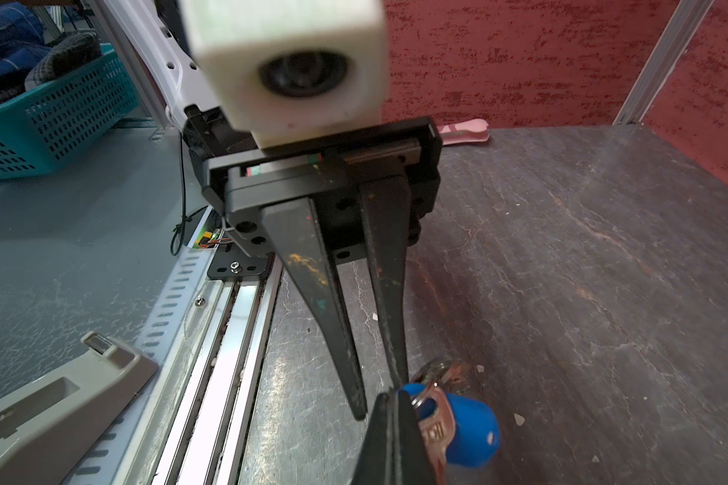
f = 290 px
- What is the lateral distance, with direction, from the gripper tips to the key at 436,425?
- Right: 0.017 meters.
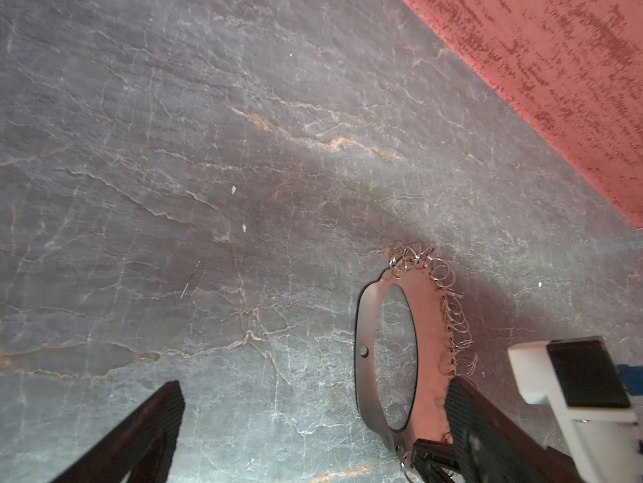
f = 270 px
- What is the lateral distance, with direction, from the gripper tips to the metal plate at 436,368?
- Right: 0.117 meters.
